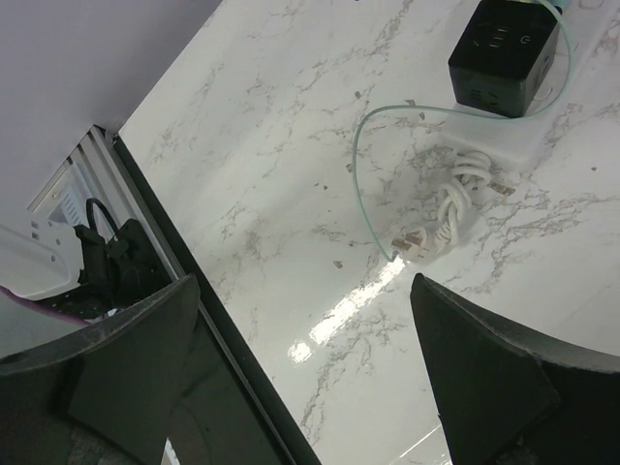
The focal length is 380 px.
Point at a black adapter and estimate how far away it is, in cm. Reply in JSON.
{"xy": [500, 62], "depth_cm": 26.8}
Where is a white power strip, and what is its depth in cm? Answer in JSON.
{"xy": [511, 144], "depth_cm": 31.3}
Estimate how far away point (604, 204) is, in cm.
30.3
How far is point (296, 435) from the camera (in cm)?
38.2
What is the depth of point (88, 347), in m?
0.082
